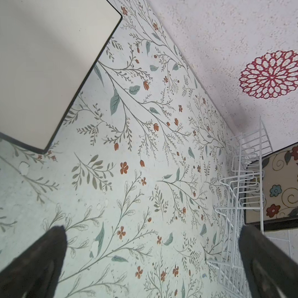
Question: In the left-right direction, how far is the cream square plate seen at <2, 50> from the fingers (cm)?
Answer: left 13.5

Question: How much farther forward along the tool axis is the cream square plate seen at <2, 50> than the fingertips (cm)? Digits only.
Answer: 12.4

